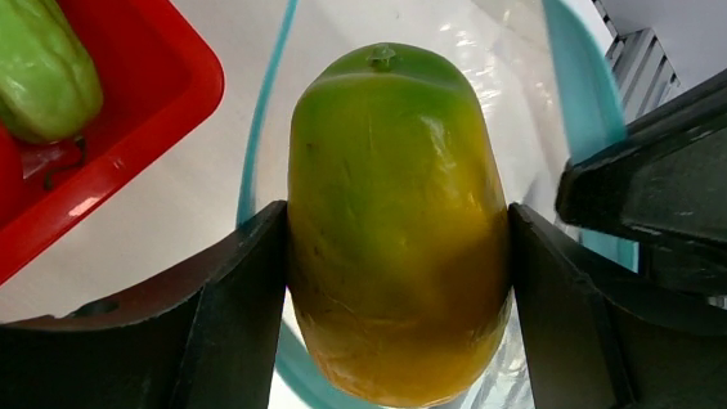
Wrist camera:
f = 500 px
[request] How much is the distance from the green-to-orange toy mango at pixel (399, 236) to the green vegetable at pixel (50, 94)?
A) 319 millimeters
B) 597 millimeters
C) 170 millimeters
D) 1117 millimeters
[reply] C)
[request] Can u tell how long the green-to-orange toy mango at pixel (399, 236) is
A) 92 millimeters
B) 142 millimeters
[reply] A)
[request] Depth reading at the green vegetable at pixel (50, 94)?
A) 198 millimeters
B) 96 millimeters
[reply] A)
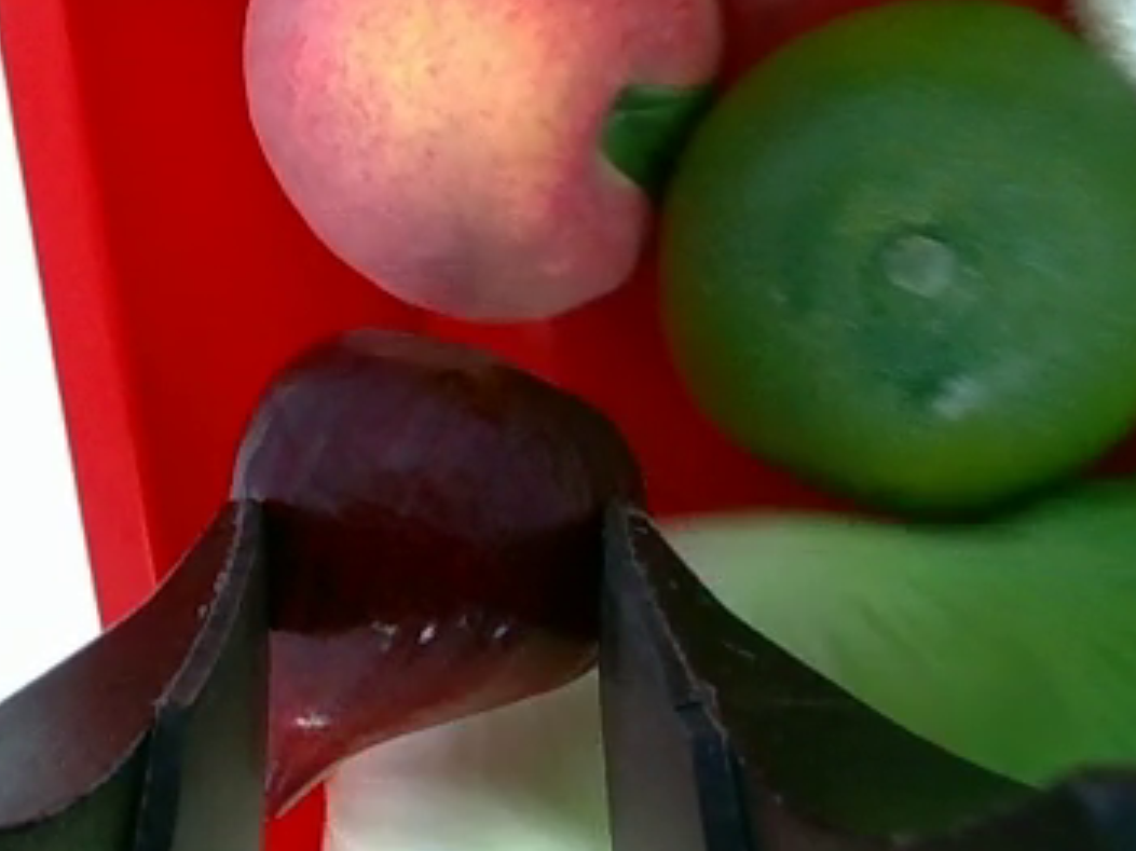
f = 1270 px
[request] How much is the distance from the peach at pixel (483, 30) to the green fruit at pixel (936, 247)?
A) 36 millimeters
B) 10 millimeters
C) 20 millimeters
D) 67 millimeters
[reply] D)
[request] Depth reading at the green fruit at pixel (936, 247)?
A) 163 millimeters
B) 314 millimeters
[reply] A)
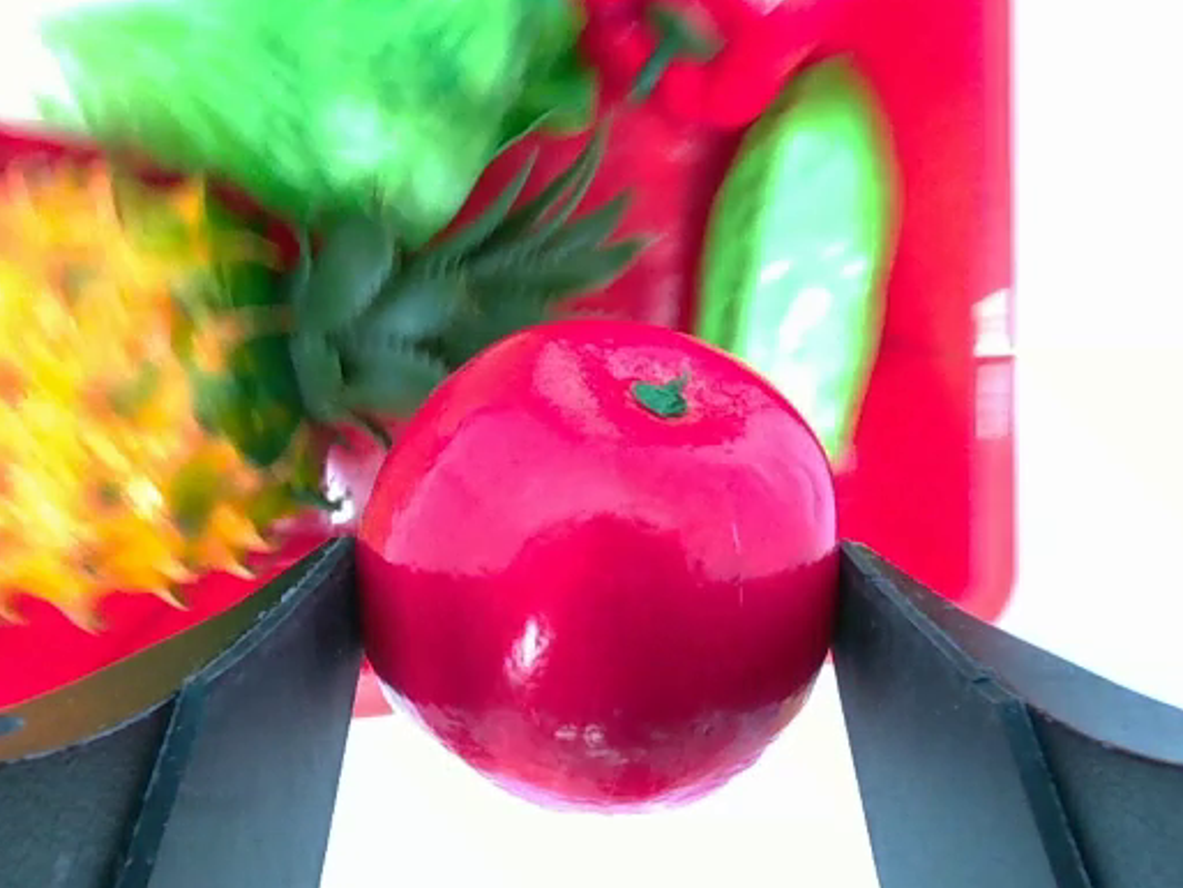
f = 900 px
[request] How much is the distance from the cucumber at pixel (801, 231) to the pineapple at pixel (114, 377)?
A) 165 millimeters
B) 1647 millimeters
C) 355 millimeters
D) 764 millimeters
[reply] A)
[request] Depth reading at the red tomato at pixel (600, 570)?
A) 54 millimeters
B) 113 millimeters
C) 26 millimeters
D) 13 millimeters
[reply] B)
